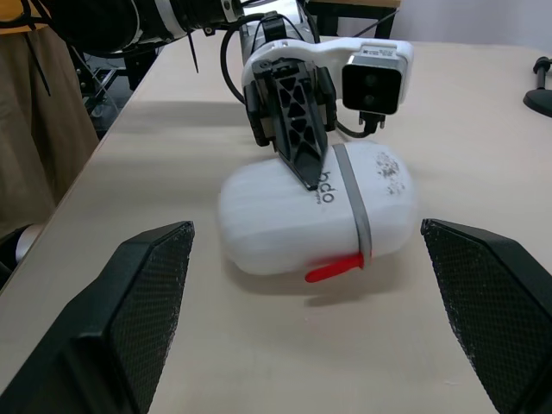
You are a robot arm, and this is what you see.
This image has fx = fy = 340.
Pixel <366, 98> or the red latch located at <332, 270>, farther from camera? pixel <366, 98>
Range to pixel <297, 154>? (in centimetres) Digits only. 18.1
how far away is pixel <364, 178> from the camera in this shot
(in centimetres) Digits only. 17.3
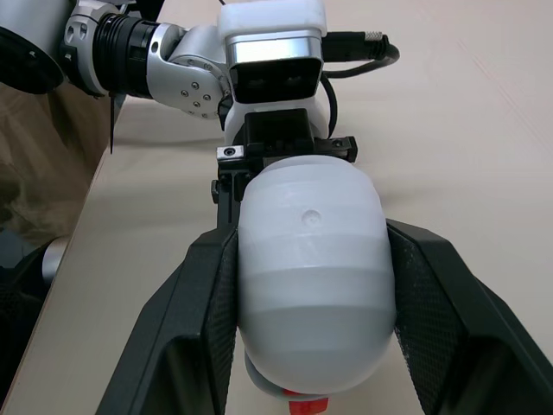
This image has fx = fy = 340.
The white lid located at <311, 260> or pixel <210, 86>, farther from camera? pixel <210, 86>
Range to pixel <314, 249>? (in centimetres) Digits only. 7.8
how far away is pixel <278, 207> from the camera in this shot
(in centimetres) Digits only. 8.6
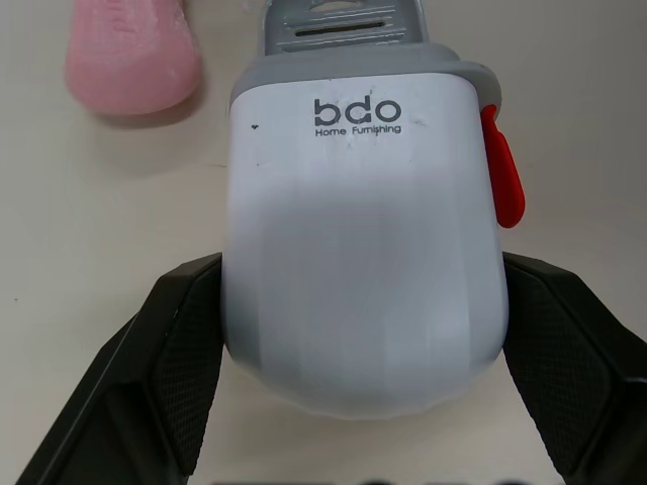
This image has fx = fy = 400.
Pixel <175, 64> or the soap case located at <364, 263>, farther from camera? pixel <175, 64>
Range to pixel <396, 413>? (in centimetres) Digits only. 7.7
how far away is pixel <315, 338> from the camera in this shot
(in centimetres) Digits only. 7.6
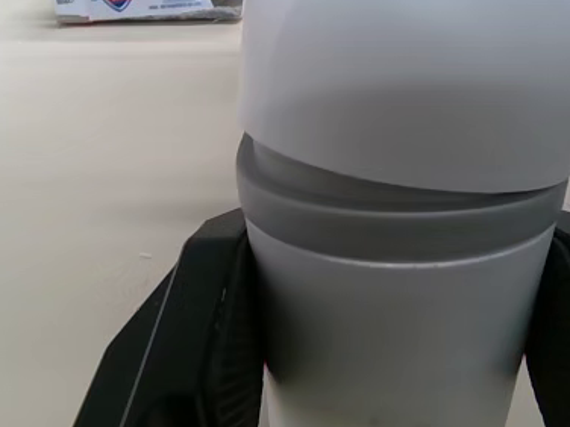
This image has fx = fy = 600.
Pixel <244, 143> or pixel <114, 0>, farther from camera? pixel <114, 0>
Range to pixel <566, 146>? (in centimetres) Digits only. 6.5
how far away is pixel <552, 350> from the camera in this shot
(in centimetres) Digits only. 7.6
